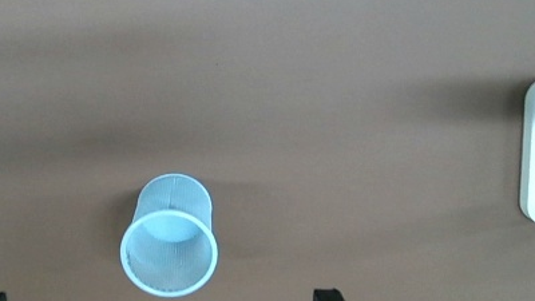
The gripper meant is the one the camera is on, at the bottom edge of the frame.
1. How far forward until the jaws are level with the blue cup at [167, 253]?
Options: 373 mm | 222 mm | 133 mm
373 mm
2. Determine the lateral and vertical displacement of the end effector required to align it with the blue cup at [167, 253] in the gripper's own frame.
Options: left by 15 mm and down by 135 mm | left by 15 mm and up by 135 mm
left by 15 mm and down by 135 mm
